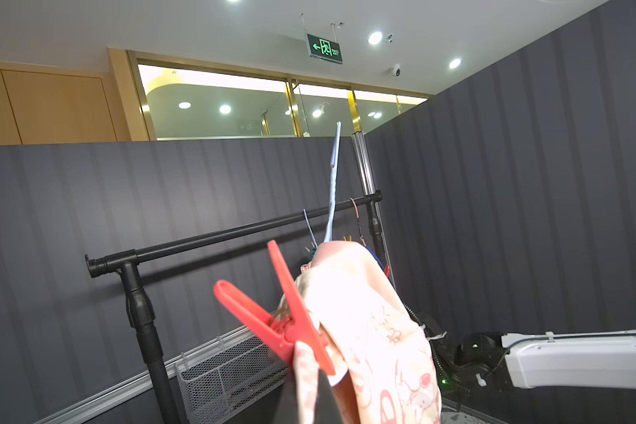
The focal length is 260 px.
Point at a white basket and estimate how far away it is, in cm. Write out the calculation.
Position in the image: (230, 371)
Edge pixels: (204, 344), (245, 407)
Apparent span = sqrt((245 - 204)^2 + (407 - 344)^2) = 75 px
Actual span: about 16.5 cm
Depth = focal length * actual span / apparent span = 260 * 16.5 / 75 = 57.2 cm
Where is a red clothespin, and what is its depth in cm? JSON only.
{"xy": [277, 334], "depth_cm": 10.0}
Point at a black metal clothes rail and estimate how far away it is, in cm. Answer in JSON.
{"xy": [121, 262], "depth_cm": 37.5}
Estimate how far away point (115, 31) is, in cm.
164.1
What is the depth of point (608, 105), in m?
0.529
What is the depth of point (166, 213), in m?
0.609
